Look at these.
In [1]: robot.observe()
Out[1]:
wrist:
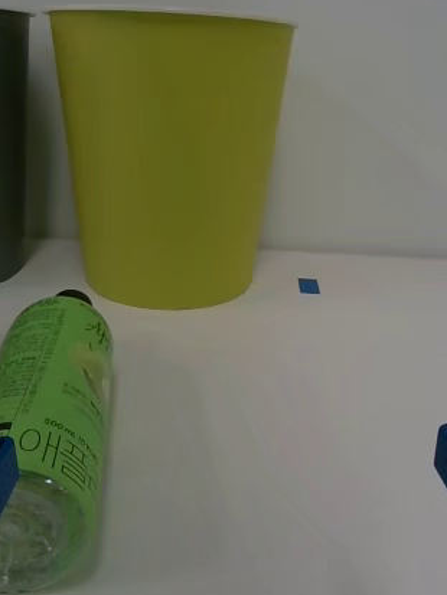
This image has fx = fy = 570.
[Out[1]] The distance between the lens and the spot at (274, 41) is 412 mm.
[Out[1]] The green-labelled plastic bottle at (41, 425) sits 226 mm from the camera.
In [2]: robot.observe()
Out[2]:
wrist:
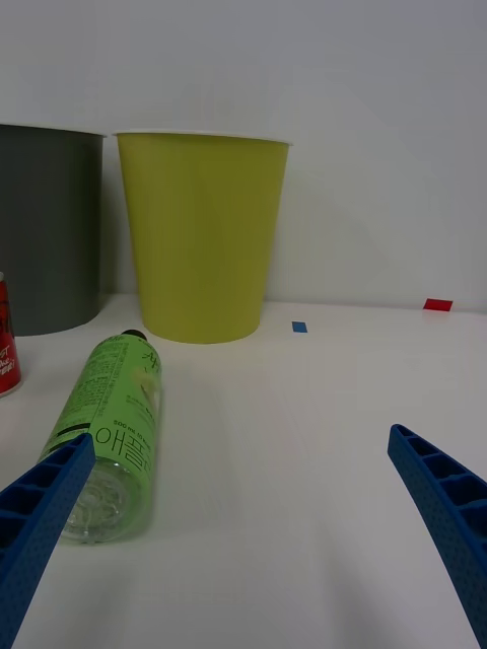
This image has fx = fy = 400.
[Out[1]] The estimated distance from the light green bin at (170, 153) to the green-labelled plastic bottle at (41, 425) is 252 mm.
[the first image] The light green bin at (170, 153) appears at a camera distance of 419 mm.
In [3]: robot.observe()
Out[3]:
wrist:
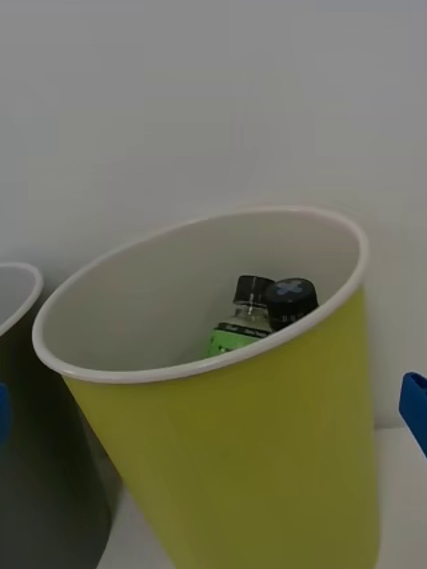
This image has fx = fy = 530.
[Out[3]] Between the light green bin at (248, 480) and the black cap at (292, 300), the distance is 100 mm.
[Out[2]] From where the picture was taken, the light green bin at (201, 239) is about 424 mm away.
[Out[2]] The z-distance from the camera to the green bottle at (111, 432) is 219 mm.
